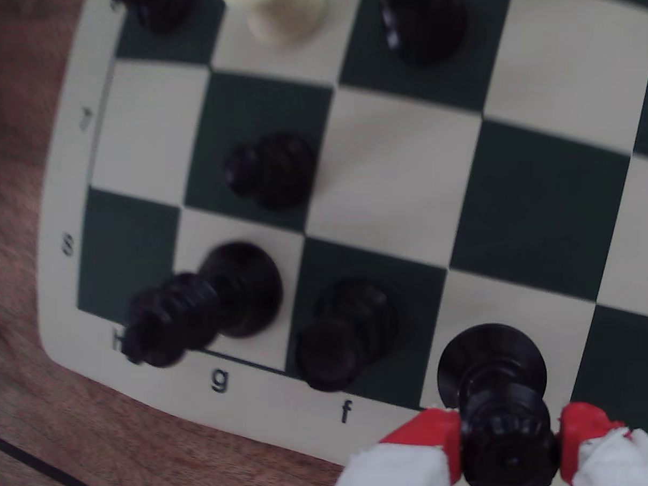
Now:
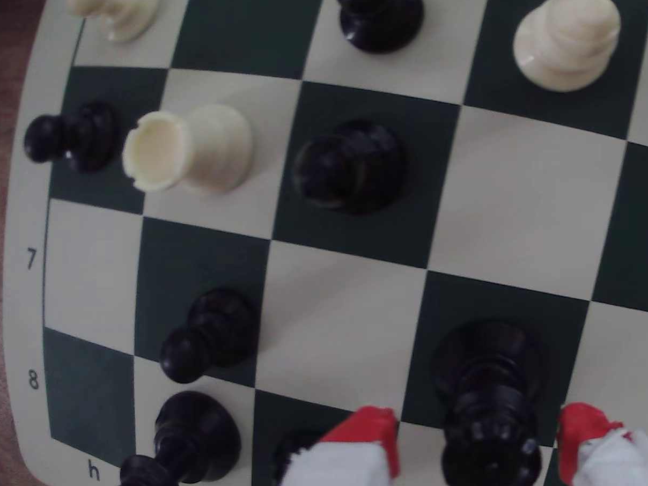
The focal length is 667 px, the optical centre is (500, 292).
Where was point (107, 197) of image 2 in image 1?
[175, 59]
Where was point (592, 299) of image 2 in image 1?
[633, 150]
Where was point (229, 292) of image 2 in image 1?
[290, 137]
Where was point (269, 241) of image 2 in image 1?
[333, 90]
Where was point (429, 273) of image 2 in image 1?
[484, 121]
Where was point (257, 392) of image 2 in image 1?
[307, 240]
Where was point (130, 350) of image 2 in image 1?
[178, 202]
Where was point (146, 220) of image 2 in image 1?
[213, 75]
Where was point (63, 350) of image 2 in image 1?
[105, 209]
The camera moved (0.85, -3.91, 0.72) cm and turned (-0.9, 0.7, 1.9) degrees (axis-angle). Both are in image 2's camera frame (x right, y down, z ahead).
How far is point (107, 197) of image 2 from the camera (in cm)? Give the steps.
Same point in image 1: (175, 59)
Lens distortion: too large to triangulate
Estimated depth ≈ 14.0 cm
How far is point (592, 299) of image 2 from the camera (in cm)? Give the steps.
Same point in image 1: (633, 150)
Lens distortion: small
With the camera's turn undone = (633, 150) rotated by (0.9, -0.7, -1.9) degrees = (620, 135)
Shift in y = 135 - 299 = -164 px
Pixels from centre = 135 - 292 = -157 px
Depth = (focal length * move down - pixels from centre * move ahead) / shift = (667 * (-3.91) - (-157) * 0.72) / (-164) = (-2607.97 - (-113.04)) / (-164) = -2494.93 / (-164) = 15.2 cm
